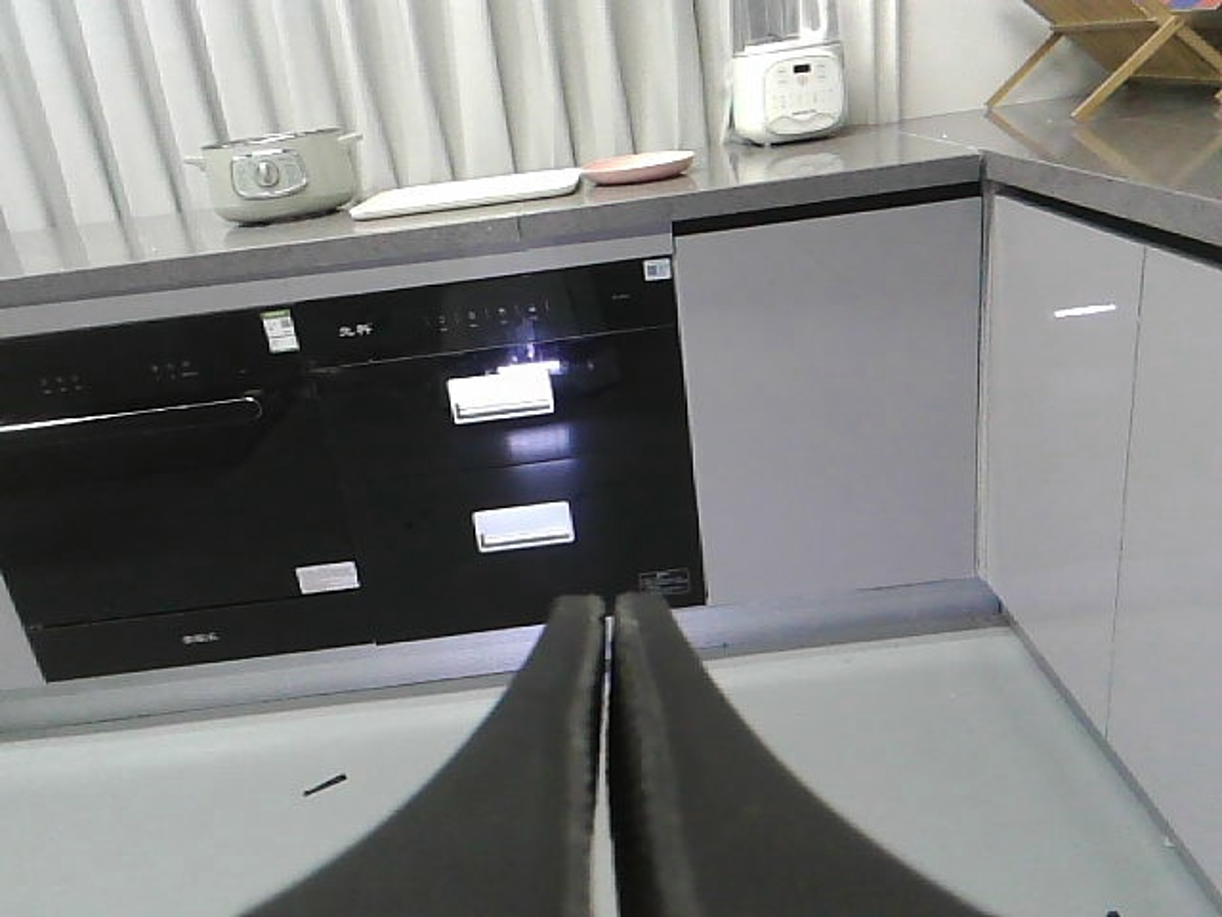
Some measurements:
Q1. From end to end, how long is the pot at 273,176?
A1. 0.8 ft

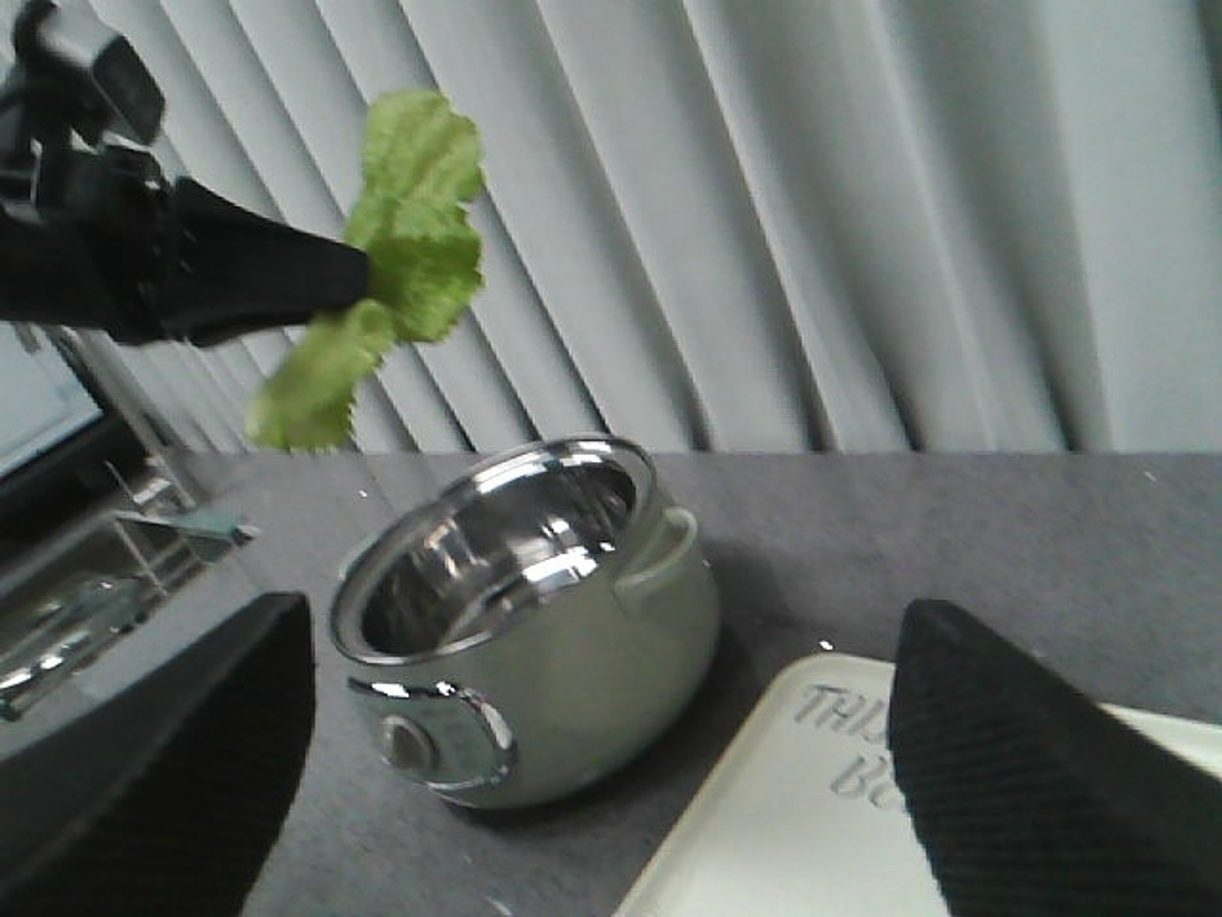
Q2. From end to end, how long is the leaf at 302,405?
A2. 0.2 ft

